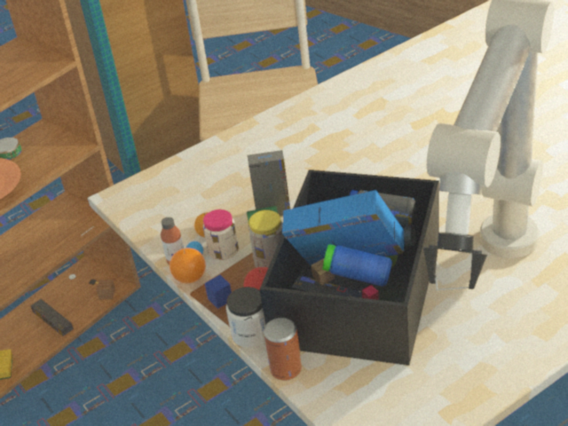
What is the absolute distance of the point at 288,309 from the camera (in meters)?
2.034

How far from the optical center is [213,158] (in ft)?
8.768

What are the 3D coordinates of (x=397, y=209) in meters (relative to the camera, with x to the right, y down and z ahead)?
(0.248, -0.009, 2.203)

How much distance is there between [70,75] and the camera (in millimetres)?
3075

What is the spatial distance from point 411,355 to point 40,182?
148.9cm

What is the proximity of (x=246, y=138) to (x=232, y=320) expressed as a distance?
768 millimetres

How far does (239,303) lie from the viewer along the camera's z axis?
208.3cm

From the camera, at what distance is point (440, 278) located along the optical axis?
223.3 centimetres

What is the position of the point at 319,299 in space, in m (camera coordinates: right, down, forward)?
(0.070, 0.172, 1.992)

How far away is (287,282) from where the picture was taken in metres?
2.194

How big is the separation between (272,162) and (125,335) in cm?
131.3

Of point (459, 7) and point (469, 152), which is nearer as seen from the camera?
point (469, 152)

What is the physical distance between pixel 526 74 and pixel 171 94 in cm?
217.9

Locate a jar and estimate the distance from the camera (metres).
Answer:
[264, 236], 2.230 metres

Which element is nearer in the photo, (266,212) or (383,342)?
(383,342)

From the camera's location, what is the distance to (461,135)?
70.97 inches

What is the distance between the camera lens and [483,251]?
2285 mm

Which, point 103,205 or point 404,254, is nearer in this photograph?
point 404,254

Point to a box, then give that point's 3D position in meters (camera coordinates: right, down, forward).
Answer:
(269, 180), at (-0.035, -0.077, 2.386)
